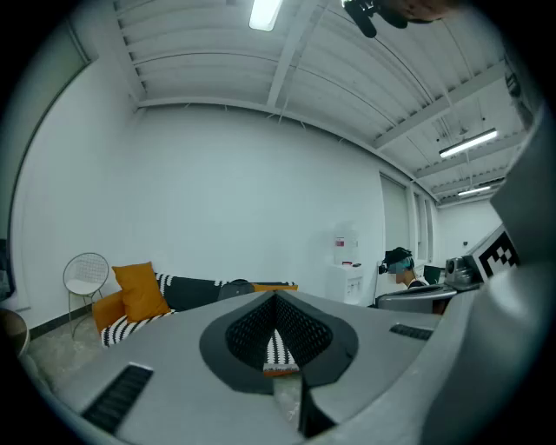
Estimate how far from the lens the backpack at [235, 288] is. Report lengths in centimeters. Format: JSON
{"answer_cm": 101.2}
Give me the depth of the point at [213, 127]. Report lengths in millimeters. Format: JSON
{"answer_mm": 1296}
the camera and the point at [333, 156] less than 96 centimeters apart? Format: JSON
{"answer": false}
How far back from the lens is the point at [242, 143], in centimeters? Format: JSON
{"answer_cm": 138.0}
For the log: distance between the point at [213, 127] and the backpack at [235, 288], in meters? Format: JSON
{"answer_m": 1.800}
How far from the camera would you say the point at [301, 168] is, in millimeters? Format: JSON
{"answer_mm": 1563}
